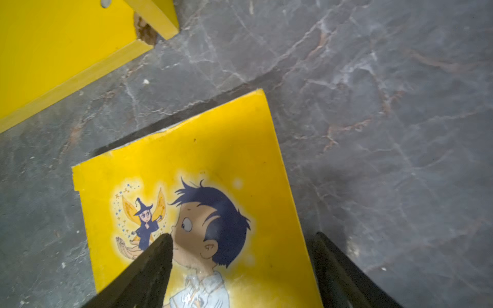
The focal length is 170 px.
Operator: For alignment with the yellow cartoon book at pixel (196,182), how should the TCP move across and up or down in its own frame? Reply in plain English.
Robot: To line the gripper up with the yellow cartoon book at pixel (196,182) in its own frame, it should move 0.025 m to the left and 0.027 m up.
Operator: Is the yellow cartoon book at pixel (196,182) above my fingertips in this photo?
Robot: Yes.
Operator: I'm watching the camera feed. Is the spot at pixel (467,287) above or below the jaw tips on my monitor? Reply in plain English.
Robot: In the image, the spot at pixel (467,287) is below the jaw tips.
